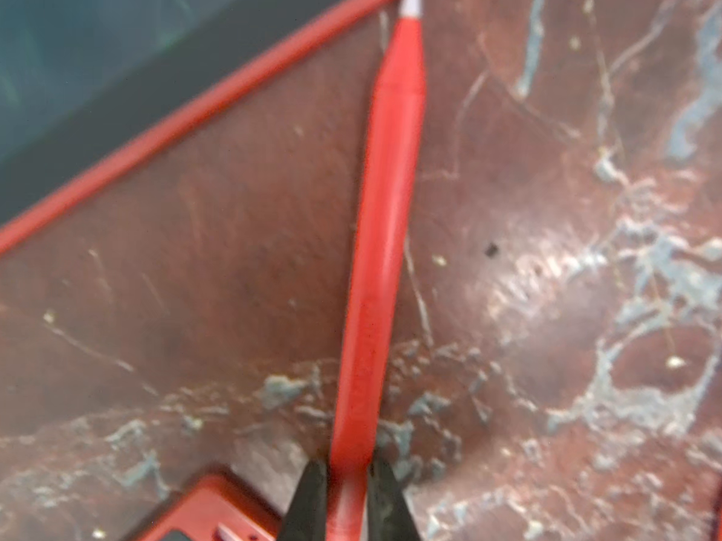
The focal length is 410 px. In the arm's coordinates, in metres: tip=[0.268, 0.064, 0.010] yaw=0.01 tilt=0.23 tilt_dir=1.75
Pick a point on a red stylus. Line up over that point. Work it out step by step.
Red stylus: pixel (400, 87)
Spot straight below the gripper: (346, 482)
Gap right in the image ≈ 0.010 m
Gap up in the image ≈ 0.080 m
Image right, in the arm's axes = (cos(yaw), sin(yaw)) = (cos(0.01), sin(0.01)) = (1.000, 0.010)
Image up, in the arm's axes = (-sin(yaw), cos(yaw)) = (-0.010, 1.000)
Move = gap right * image right + gap up * image up = 0.010 * (1.000, 0.010) + 0.080 * (-0.010, 1.000) = (0.009, 0.080) m
Target = tip + move = (0.268, 0.064) + (0.009, 0.080) = (0.277, 0.144) m
Distance to move = sqrt(0.009^2 + 0.080^2) = 0.081 m
Lined up before the move (within 0.02 m)? 0.081 >= 0.02, so no
